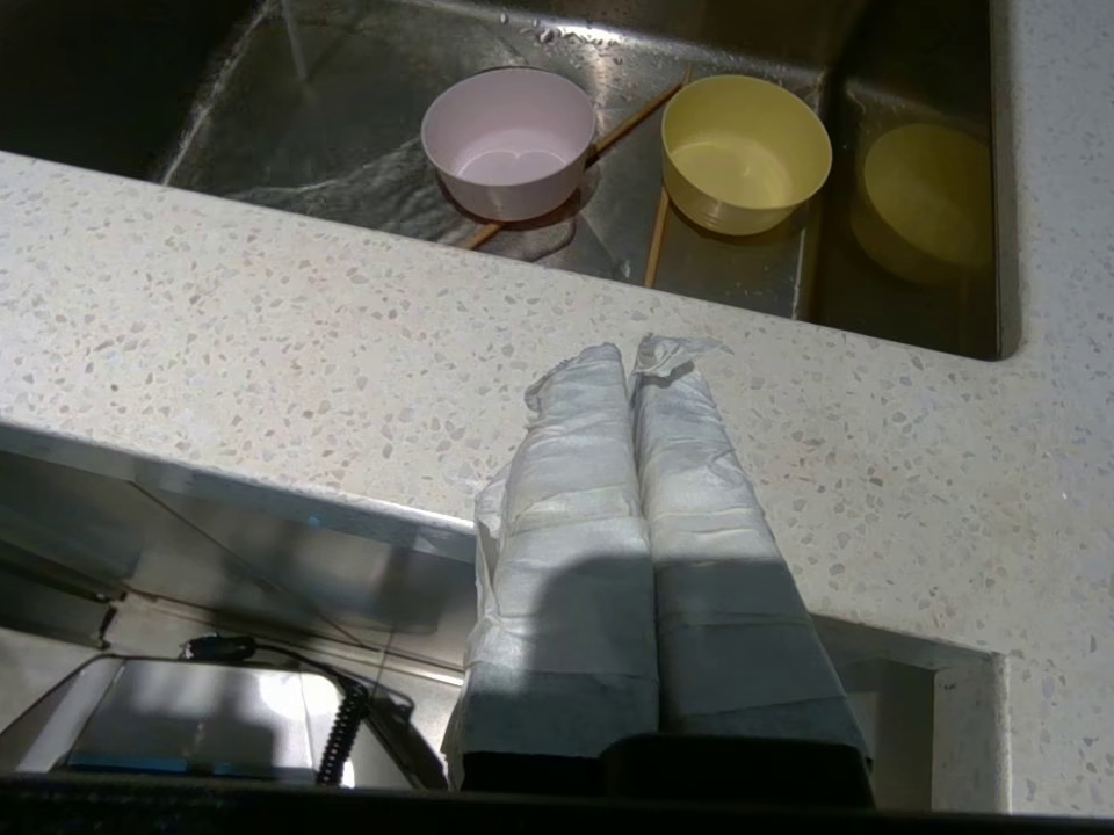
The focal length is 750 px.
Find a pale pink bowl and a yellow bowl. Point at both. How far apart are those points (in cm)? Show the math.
Pale pink bowl: pixel (510, 123), depth: about 55.0 cm
Yellow bowl: pixel (747, 149), depth: about 55.3 cm
Offset in the image plane: about 17.7 cm
Depth offset = 55.3 - 55.0 = 0.3 cm
Distance = sqrt(offset in the image plane^2 + depth offset^2) = sqrt(17.7^2 + 0.3^2) = 17.7 cm
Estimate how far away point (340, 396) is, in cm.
23.7
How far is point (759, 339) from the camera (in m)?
0.252
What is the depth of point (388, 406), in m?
0.236
